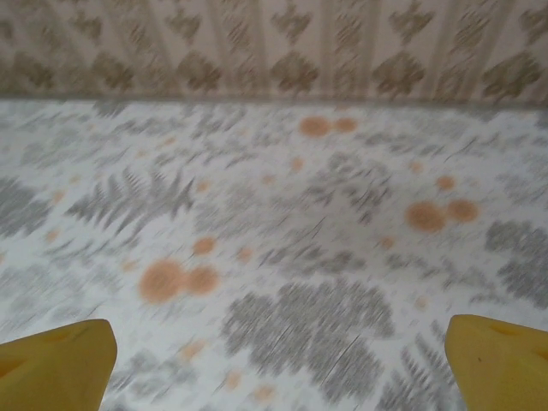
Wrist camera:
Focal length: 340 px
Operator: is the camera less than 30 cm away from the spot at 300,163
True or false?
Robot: false
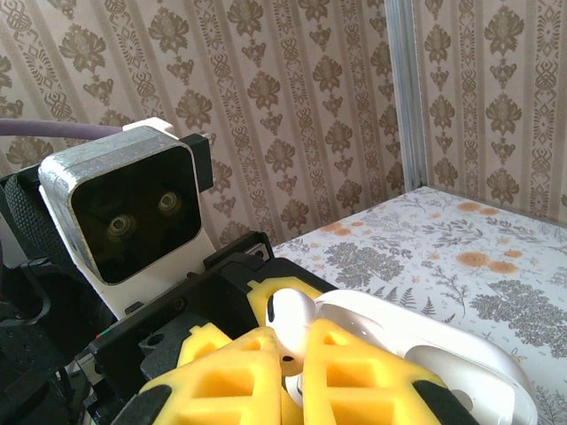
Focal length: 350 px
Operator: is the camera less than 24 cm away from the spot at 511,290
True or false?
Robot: false
